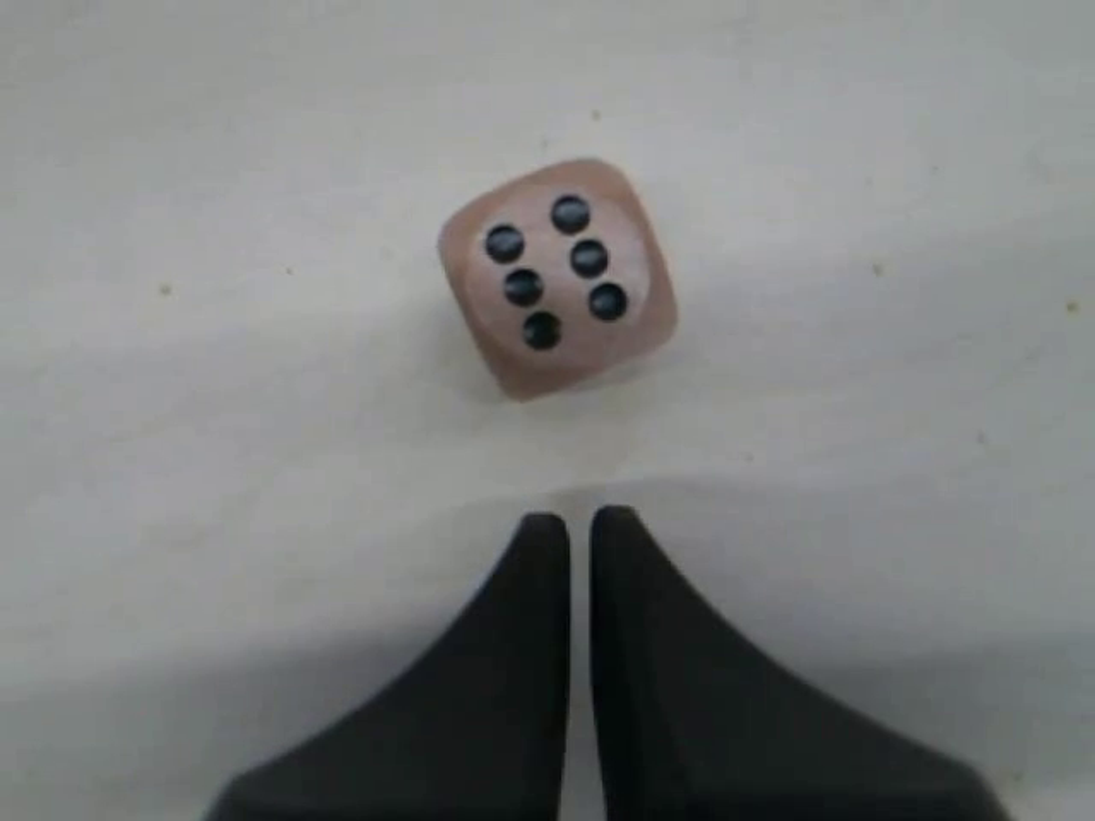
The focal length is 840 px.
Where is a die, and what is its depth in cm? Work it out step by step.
Location: (553, 260)
Edge pixels: (517, 180), (600, 370)
Size in pixels = √((600 - 517)² + (370 - 180)²) = 207 px
Actual size ≈ 2.9 cm
Distance from the camera = focal length × actual size / size in pixels = 840 × 2.9 / 207 = 11.8 cm
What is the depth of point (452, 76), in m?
0.143
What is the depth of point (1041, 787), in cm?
14.6
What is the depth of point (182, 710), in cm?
14.6
